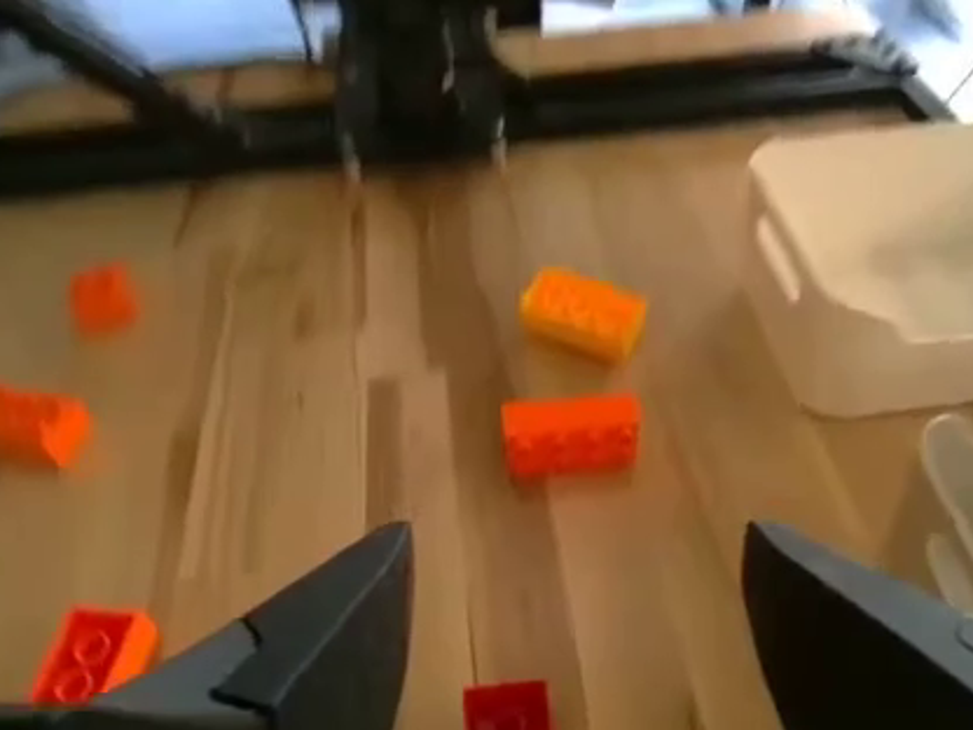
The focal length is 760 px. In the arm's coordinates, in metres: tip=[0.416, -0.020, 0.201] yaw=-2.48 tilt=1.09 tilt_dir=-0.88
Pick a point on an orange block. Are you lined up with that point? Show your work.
Orange block: at (571, 431)
Where the gripper would land if it went straight down: below the image
Error right in the image: about 0.007 m
Error up in the image: about 0.175 m
Image right, in the arm's axes = (cos(yaw), sin(yaw)) = (cos(-2.48), sin(-2.48)) = (-0.789, -0.614)
Image up, in the arm's axes = (-sin(yaw), cos(yaw)) = (0.614, -0.789)
Move = error right * image right + error up * image up = 0.007 * (-0.789, -0.614) + 0.175 * (0.614, -0.789) = (0.102, -0.142) m
New position = tip + move = (0.416, -0.020) + (0.102, -0.142) = (0.518, -0.162) m
Length of the move = sqrt(0.102^2 + (-0.142)^2) = 0.175 m
Lined up (within 0.02 m)? 0.175 >= 0.02, so no
